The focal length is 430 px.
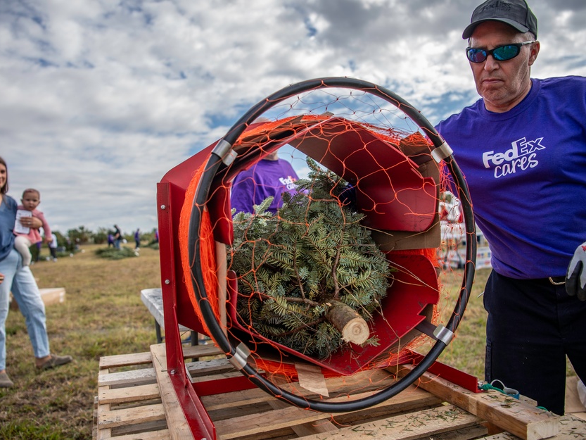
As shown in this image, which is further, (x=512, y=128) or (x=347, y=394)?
(x=512, y=128)

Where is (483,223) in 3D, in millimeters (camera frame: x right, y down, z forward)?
(992, 18, 2283)

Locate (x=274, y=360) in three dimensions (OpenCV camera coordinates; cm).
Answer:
(-7, 52, 160)

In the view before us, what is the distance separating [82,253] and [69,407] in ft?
57.9

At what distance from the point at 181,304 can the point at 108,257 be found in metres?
16.6

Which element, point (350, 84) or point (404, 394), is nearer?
point (350, 84)

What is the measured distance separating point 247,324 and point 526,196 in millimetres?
1430

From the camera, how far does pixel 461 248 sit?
9.48 metres

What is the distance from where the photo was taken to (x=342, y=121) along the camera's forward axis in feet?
4.99

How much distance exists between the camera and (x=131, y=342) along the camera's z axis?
5206 millimetres

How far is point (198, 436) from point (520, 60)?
2.06m

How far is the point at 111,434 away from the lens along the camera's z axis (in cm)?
164

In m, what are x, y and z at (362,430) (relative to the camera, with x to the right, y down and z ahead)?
(0.25, 0.75, 1.54)

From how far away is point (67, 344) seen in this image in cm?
523

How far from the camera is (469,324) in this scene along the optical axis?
5401mm

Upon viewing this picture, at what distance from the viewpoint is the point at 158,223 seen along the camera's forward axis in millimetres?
1806

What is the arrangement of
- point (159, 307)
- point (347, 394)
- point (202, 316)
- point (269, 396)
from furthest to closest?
point (159, 307) → point (269, 396) → point (347, 394) → point (202, 316)

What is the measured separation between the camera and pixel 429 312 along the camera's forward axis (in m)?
1.76

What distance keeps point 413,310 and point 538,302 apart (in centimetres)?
76

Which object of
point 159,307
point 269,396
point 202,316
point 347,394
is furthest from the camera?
point 159,307

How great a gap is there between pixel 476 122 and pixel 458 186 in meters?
0.82

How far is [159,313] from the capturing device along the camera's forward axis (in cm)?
265

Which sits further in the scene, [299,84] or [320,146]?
[320,146]
